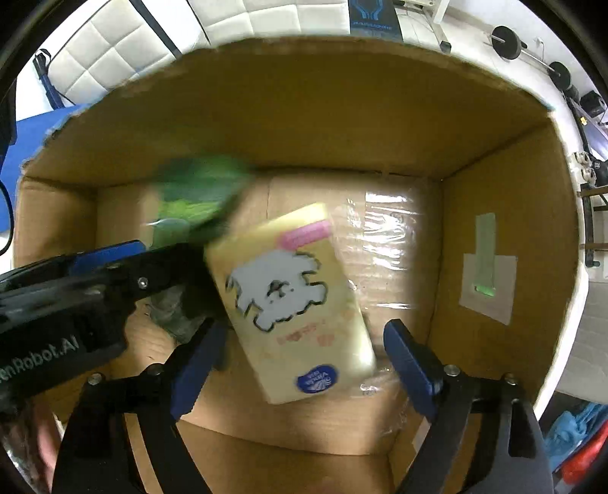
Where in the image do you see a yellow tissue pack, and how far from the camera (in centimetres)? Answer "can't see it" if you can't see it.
column 292, row 303, 11.5 centimeters
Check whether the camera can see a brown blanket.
No.
